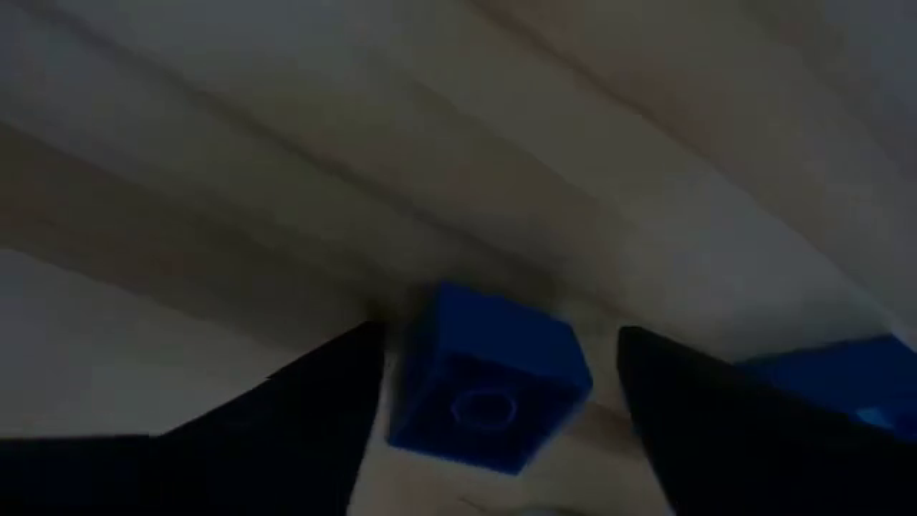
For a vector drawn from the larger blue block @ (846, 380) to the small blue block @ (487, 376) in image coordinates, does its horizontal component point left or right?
left
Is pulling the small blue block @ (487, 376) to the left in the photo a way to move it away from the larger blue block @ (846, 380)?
yes
